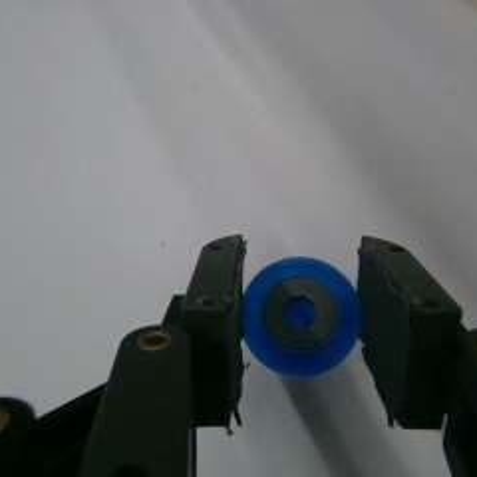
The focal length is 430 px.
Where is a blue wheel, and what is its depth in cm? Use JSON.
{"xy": [301, 299], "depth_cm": 8.8}
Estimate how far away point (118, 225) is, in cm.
15.3
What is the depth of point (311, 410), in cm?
12.0
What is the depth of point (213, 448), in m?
0.118
